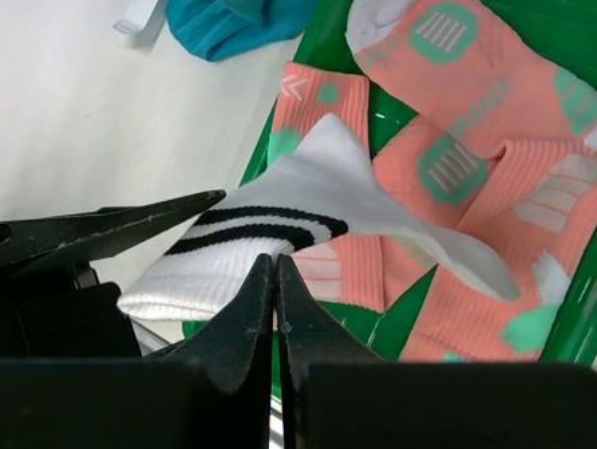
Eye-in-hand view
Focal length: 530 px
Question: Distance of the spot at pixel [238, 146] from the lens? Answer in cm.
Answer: 44.8 cm

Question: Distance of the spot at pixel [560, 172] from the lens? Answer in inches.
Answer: 12.9 in

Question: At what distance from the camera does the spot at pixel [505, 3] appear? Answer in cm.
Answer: 37.4 cm

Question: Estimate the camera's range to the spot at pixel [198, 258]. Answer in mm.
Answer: 180 mm

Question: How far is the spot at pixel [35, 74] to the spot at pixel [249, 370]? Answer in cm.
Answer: 56.3 cm

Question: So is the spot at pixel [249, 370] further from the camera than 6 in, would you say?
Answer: no

